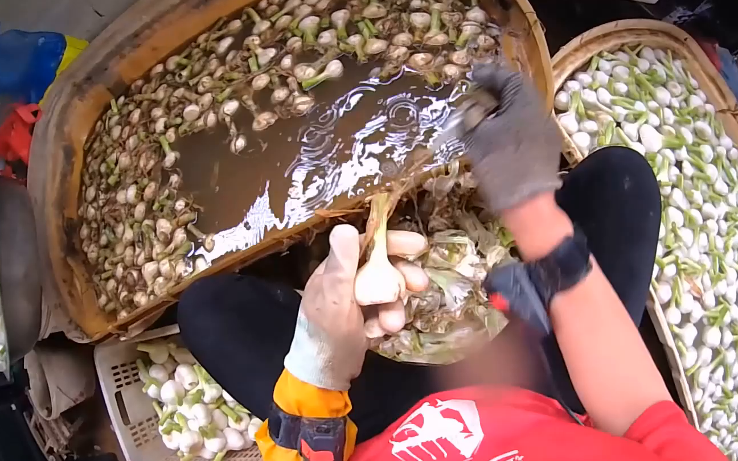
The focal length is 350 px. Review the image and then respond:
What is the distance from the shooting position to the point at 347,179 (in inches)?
24.42

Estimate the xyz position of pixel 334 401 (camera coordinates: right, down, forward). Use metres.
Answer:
(-0.033, 0.145, 0.276)

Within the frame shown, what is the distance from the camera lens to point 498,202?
266 mm

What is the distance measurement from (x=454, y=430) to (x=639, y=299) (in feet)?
0.948

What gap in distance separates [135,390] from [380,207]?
873 millimetres

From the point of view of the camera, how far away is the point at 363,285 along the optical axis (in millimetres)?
280

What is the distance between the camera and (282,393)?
0.869 ft

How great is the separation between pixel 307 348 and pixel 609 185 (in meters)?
0.350

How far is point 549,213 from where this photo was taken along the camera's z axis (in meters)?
0.260

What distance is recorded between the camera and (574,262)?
240mm

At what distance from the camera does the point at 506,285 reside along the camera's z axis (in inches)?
10.04

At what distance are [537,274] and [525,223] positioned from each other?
0.044 metres

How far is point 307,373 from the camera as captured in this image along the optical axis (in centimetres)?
26.1

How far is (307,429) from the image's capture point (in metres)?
0.229

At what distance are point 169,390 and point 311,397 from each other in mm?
639

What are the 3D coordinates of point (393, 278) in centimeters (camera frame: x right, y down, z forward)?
(1.9, 3.8, 27.8)

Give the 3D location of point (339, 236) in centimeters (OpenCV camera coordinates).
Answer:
(-2.3, 0.4, 27.4)
